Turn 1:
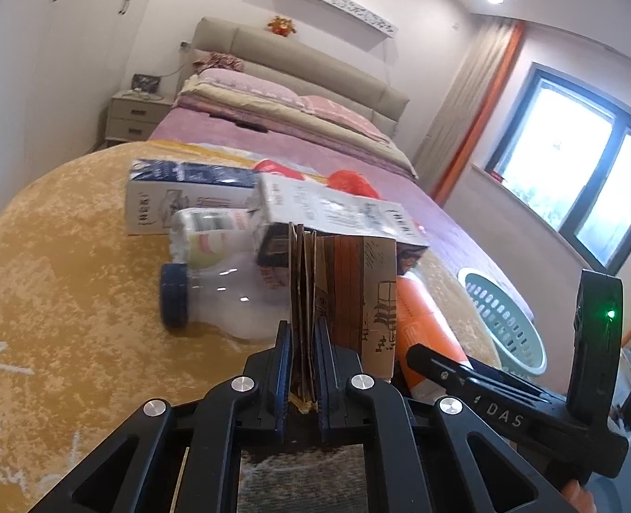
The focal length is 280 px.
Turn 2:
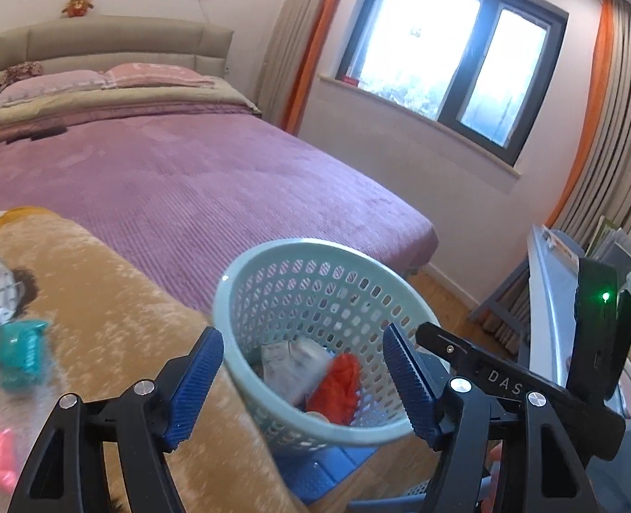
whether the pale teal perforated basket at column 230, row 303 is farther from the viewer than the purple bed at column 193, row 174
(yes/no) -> No
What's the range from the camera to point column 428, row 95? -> Roughly 159.4 centimeters from the viewpoint.
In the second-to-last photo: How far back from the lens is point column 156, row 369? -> Estimated at 13.8 centimeters.
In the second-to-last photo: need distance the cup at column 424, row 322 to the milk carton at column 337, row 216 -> ~10.4 centimeters
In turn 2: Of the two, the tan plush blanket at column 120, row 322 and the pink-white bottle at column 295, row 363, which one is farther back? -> the pink-white bottle
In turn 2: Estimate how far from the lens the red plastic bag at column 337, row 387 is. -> About 38.1 centimeters.
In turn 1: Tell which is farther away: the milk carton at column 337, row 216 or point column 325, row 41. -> Point column 325, row 41 lies farther out.
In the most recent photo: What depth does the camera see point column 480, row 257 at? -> About 156.8 centimeters.
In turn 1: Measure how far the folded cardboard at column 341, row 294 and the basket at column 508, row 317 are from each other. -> That's roughly 61.1 centimeters.
